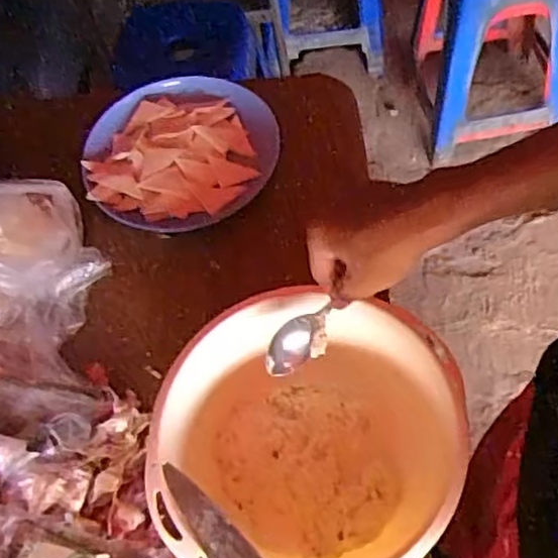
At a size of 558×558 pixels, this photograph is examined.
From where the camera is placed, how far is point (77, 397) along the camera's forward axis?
0.619 meters

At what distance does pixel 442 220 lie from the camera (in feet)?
1.302

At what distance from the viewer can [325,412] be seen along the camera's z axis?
62.0cm

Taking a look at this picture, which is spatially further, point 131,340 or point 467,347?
point 467,347

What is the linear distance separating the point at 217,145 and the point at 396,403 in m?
0.364

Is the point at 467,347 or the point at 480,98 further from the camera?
the point at 480,98

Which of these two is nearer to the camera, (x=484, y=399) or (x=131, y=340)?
(x=131, y=340)

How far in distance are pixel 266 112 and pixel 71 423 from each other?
419mm

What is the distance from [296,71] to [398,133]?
33.0 cm

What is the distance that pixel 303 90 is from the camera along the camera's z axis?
0.832m

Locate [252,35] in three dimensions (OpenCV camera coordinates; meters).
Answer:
(-0.062, -0.578, 1.572)

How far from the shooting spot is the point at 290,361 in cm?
55.8

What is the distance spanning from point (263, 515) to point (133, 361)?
0.206m

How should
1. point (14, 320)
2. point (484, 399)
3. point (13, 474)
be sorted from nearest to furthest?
point (13, 474) → point (14, 320) → point (484, 399)

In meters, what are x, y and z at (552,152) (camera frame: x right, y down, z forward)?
(0.160, -0.074, 0.381)

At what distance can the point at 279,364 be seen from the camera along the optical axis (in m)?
0.556

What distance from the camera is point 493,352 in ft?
4.628

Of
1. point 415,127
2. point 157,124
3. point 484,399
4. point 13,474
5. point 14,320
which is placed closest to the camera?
point 13,474

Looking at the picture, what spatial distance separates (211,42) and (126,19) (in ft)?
0.759

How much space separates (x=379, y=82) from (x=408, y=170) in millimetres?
300

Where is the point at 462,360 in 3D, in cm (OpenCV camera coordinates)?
(38.9, 17.3, 140.8)

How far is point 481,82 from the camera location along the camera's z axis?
5.675 feet

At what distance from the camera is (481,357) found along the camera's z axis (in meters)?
1.407
